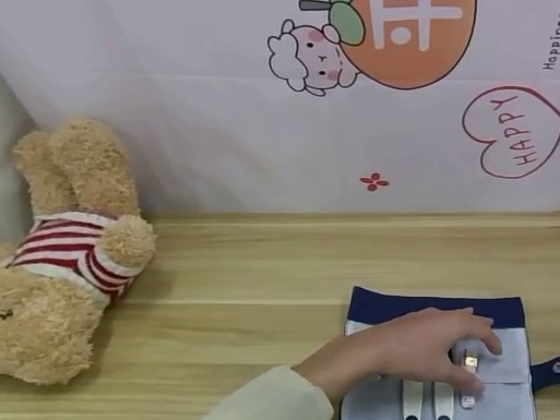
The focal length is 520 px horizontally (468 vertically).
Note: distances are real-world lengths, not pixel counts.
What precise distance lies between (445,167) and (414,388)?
288 millimetres

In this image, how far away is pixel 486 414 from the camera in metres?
0.427

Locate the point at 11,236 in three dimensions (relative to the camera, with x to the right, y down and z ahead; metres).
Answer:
(-0.294, 0.038, 0.662)

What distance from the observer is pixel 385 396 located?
0.457 m

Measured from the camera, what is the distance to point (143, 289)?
0.630 m

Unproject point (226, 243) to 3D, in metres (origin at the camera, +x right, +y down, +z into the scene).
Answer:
(-0.062, 0.047, 0.661)

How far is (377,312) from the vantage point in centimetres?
54.1

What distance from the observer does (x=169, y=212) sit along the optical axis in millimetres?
729

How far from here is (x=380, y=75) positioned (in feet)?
1.691

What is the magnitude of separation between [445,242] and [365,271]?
0.355 feet

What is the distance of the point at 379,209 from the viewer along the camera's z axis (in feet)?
2.159

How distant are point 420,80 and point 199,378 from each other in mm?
393

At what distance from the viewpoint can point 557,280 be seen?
0.522m

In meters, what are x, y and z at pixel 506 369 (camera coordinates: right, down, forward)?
(0.217, 0.172, 0.458)

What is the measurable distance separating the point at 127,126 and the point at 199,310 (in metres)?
0.240

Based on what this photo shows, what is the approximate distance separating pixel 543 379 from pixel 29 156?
1.968ft

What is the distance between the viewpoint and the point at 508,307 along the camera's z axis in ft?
1.683

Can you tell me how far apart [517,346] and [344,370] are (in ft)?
0.699
